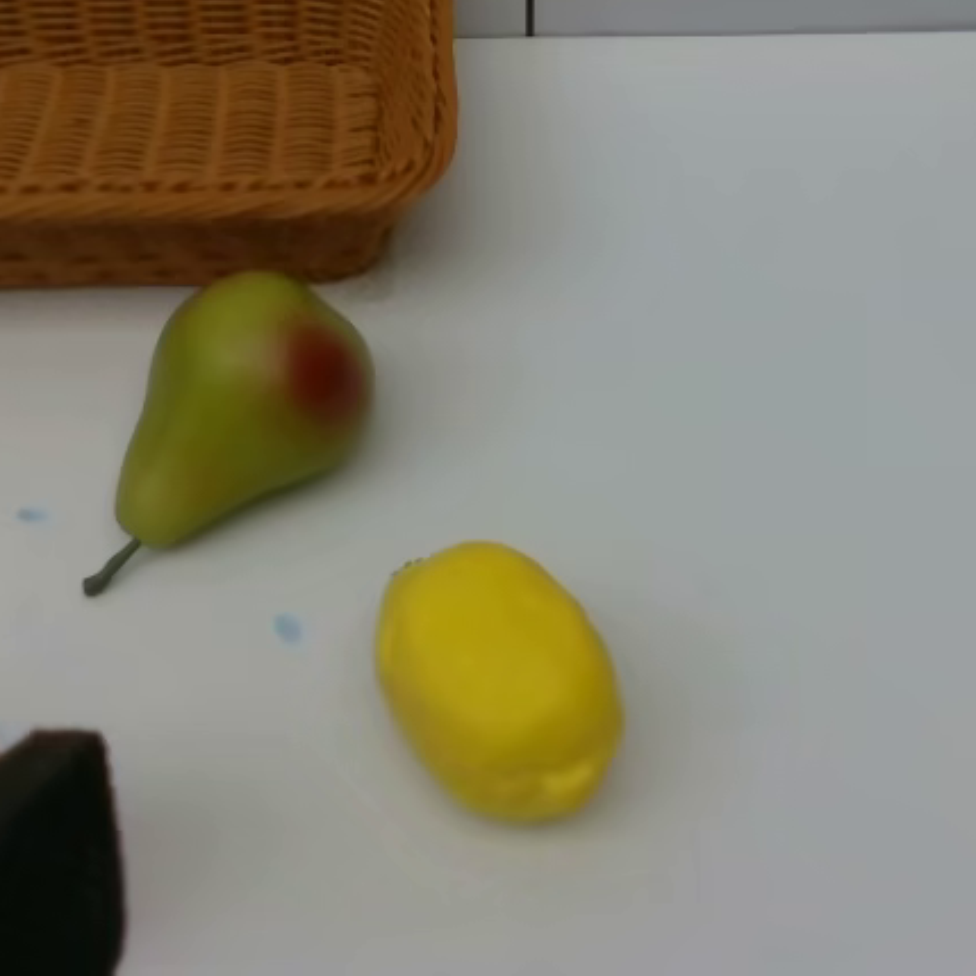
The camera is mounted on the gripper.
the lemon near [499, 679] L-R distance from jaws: left 2 centimeters
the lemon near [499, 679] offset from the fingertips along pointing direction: 21 centimeters
